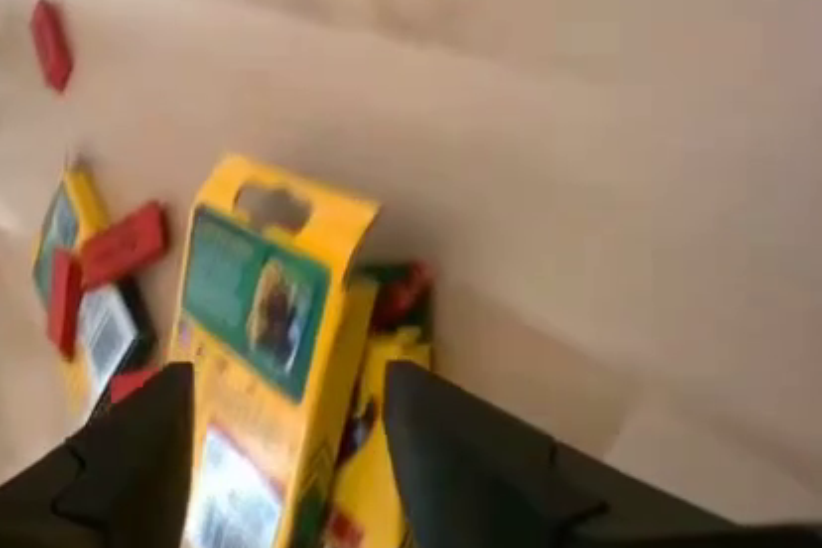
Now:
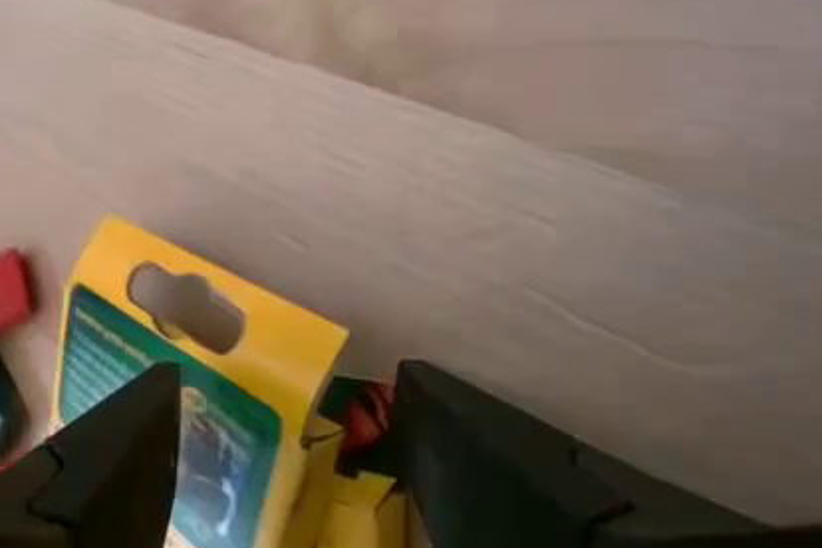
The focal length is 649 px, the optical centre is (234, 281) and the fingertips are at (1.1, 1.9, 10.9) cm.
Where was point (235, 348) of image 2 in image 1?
[303, 230]
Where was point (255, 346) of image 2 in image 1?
[316, 227]
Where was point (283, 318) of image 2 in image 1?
[339, 204]
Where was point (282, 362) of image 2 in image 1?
[333, 236]
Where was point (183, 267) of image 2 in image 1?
[275, 179]
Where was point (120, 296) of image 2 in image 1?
[229, 207]
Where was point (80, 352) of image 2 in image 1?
[198, 257]
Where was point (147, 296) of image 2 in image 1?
[245, 202]
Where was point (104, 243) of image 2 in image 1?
[220, 173]
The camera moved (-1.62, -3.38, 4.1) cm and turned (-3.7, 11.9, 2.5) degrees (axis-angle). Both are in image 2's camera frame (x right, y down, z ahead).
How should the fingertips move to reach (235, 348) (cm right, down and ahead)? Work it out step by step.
Match in image 1: (303, 230)
Lens distortion: small
With the camera's turn undone = (303, 230) rotated by (3.7, -11.9, -2.5) degrees = (164, 187)
Shift in y = 187 - 348 = -161 px
Pixels from centre = 187 - 281 = -94 px
Depth = (focal length * move down - pixels from centre * move ahead) / shift = (649 * (-3.38) - (-94) * 4.1) / (-161) = (-2193.62 - (-385.4)) / (-161) = -1808.22 / (-161) = 11.2 cm
Right of the camera = (x - centre x) * depth / focal length = (235 - 234) * 11.2 / 649 = 0.0 cm
Down from the camera = (y - centre y) * depth / focal length = (348 - 281) * 11.2 / 649 = 1.2 cm
From the fingertips = (right, down, depth) - fingertips = (0.0, 1.2, 11.2) - (1.1, 1.9, 10.9) = (-1.1, -0.7, 0.3) cm
Between the fingers? maybe
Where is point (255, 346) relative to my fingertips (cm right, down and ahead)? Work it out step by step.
Match in image 1: (316, 227)
Lens distortion: small
With the camera's turn undone = (316, 227) rotated by (3.7, -11.9, -2.5) degrees = (177, 184)
Shift in y = 184 - 346 = -162 px
Pixels from centre = 184 - 281 = -97 px
Depth = (focal length * move down - pixels from centre * move ahead) / shift = (649 * (-3.38) - (-97) * 4.1) / (-162) = (-2193.62 - (-397.7)) / (-162) = -1795.92 / (-162) = 11.1 cm
Right of the camera = (x - centre x) * depth / focal length = (255 - 234) * 11.1 / 649 = 0.4 cm
Down from the camera = (y - centre y) * depth / focal length = (346 - 281) * 11.1 / 649 = 1.1 cm
From the fingertips = (right, down, depth) - fingertips = (0.4, 1.1, 11.1) - (1.1, 1.9, 10.9) = (-0.7, -0.8, 0.2) cm
Between the fingers? yes
